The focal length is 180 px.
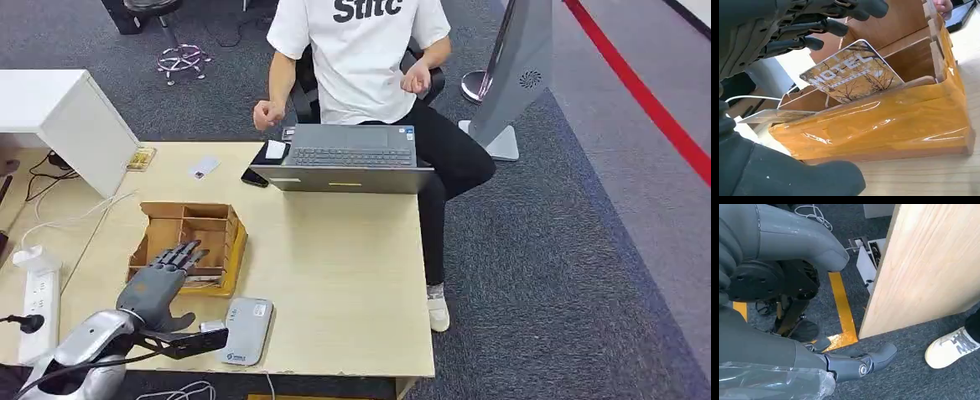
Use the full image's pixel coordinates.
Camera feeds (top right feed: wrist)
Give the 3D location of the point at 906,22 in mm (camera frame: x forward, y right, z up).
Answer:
(205, 66, 88)

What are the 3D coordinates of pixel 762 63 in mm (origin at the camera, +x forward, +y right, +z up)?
(671, -334, 130)

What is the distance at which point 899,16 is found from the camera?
0.203 meters

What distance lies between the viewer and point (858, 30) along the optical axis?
0.727 ft

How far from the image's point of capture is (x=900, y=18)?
204 millimetres

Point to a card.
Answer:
(852, 76)

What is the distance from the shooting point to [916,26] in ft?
0.671

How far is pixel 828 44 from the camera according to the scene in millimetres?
274

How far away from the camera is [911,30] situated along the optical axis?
208 mm

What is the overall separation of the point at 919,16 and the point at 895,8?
29mm

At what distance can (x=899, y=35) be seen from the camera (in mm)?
214

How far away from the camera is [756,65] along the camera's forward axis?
680 millimetres
